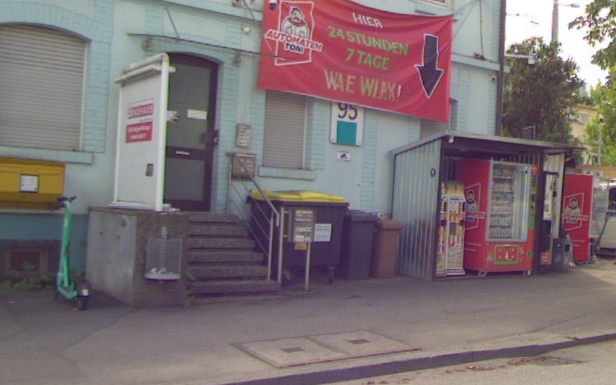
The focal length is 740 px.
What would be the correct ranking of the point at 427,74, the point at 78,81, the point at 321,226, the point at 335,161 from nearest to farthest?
the point at 78,81, the point at 321,226, the point at 335,161, the point at 427,74

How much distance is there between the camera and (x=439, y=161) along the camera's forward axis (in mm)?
13692

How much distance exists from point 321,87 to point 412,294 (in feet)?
12.3

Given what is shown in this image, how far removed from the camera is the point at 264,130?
39.1ft

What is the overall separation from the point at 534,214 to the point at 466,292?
3747 millimetres

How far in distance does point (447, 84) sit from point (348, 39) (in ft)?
8.15

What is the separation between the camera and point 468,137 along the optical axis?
12.1 meters

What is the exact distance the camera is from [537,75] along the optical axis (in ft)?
71.0

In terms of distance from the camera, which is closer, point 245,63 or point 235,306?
point 235,306

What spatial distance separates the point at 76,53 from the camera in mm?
1927

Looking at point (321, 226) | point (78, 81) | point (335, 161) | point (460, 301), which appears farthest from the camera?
point (335, 161)

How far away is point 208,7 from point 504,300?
595 cm

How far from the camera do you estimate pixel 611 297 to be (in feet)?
35.4

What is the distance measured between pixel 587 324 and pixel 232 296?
14.4 ft

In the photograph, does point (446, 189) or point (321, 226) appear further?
point (446, 189)

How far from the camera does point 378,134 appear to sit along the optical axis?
12.9 metres

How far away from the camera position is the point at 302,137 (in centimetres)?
1226

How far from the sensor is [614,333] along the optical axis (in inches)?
341

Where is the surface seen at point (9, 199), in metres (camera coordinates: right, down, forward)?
(-0.71, 0.02, 1.82)

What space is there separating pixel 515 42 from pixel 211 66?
13.4 metres

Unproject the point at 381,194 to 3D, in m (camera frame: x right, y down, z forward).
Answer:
(1.33, 0.04, 13.00)

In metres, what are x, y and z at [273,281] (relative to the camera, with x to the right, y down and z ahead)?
(-0.45, 1.18, 10.29)

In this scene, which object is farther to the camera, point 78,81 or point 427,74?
point 427,74
